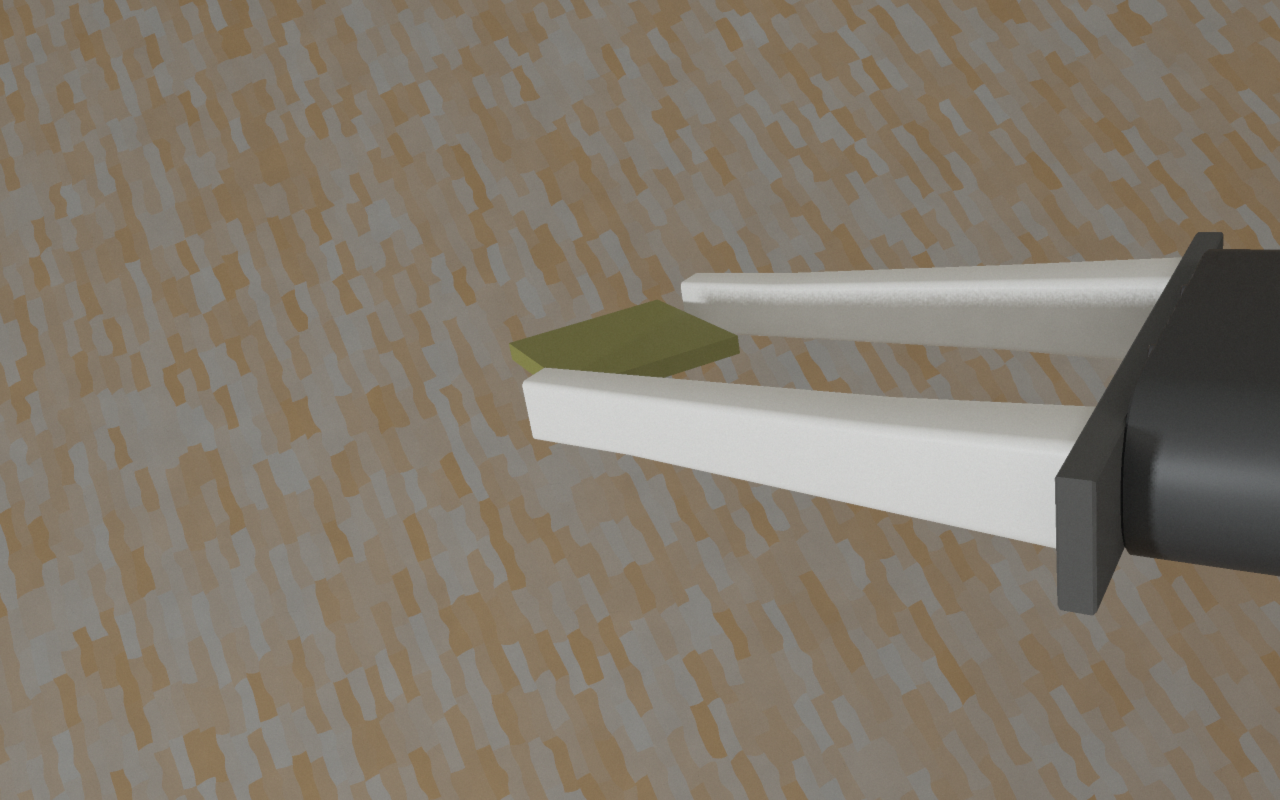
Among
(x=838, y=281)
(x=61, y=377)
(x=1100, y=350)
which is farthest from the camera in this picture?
(x=61, y=377)

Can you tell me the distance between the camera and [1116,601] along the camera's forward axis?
1.268 m

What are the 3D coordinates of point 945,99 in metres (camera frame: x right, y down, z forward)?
(0.411, -0.404, 1.531)

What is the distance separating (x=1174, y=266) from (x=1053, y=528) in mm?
97

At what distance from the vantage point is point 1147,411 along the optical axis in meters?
0.184

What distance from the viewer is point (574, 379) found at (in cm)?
25.7

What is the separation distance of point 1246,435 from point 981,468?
0.134 feet

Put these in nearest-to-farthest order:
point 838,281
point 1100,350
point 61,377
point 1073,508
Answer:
point 1073,508 → point 1100,350 → point 838,281 → point 61,377

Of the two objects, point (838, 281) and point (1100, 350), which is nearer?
point (1100, 350)

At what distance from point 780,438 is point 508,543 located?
1171 millimetres

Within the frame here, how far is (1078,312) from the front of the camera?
0.262m

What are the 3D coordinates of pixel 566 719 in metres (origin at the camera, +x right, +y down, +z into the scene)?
(-0.083, 0.360, 1.282)

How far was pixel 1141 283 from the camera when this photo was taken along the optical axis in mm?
253

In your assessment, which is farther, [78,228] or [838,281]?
[78,228]

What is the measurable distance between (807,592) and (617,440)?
109.6 centimetres

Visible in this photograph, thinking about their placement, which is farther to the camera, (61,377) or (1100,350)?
(61,377)

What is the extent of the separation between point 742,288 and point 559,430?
74mm

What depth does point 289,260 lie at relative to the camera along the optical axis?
1.544m

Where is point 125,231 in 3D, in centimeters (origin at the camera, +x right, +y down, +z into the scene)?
(-71.8, -23.5, 158.9)

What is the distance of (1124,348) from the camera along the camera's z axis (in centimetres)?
26.0

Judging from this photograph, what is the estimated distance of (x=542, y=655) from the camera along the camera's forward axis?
4.303ft

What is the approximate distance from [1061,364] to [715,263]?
0.444 metres

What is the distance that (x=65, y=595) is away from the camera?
1399 millimetres
